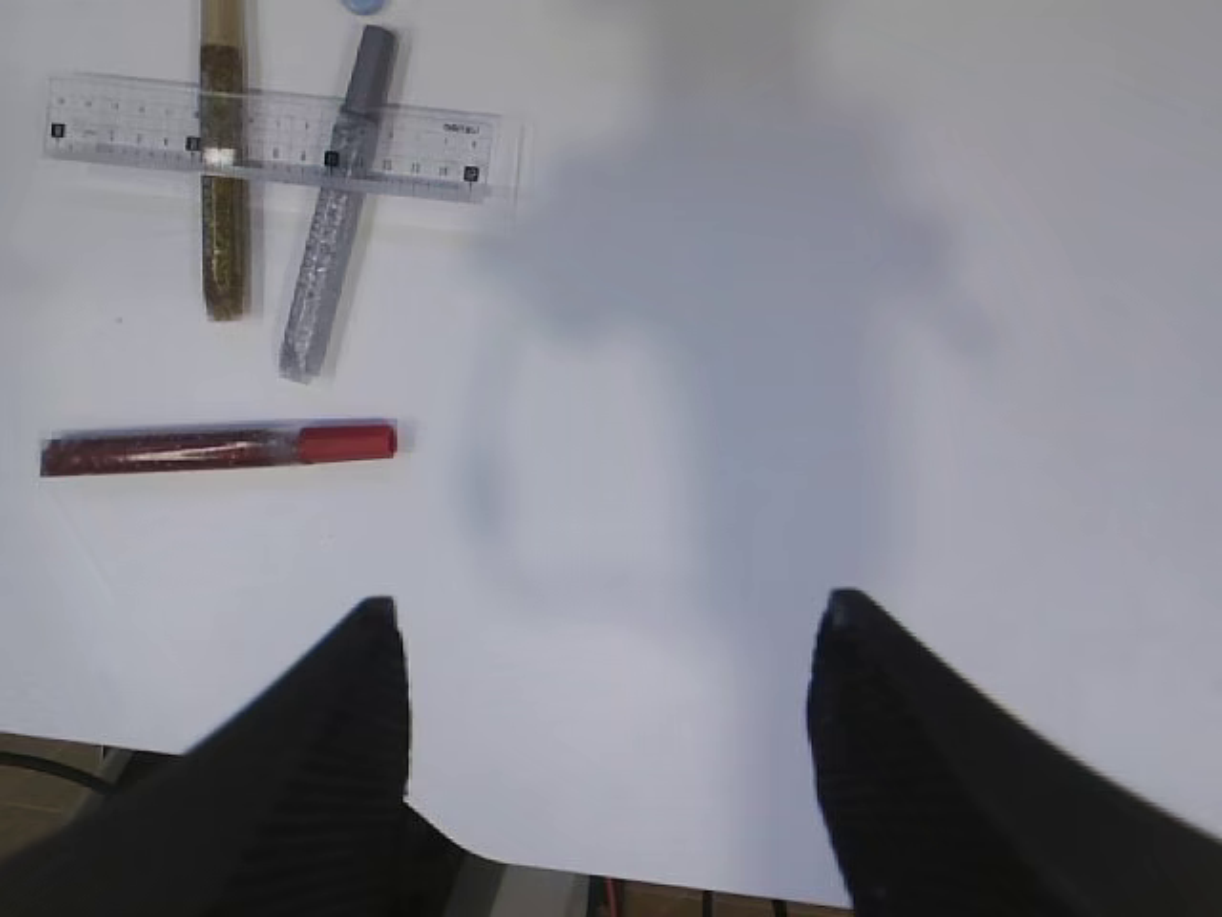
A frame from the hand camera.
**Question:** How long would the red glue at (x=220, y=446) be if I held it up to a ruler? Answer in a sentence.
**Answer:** Based on the photo, the length of the red glue at (x=220, y=446) is estimated at 13.1 cm.

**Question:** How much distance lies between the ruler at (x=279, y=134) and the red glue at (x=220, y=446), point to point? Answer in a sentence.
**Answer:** Between the ruler at (x=279, y=134) and the red glue at (x=220, y=446), the distance is 11.6 cm.

